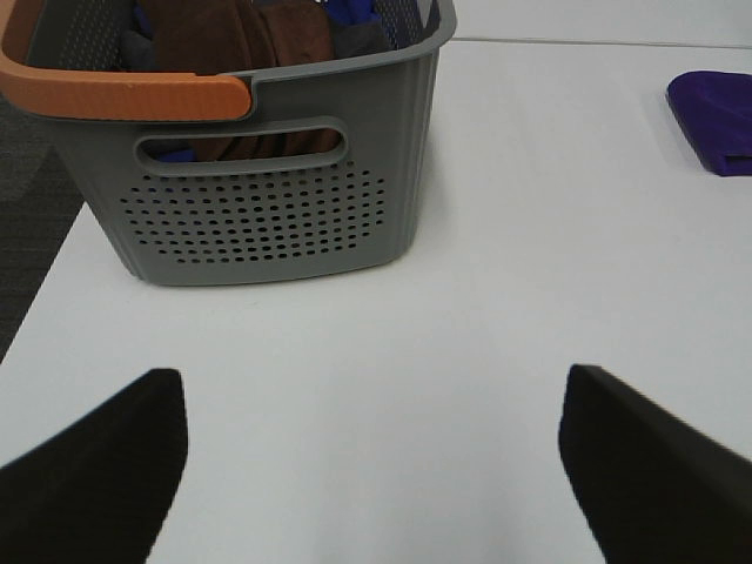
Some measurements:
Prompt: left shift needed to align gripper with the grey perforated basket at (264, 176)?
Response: Yes

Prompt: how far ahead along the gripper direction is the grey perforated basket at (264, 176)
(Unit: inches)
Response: 9.7

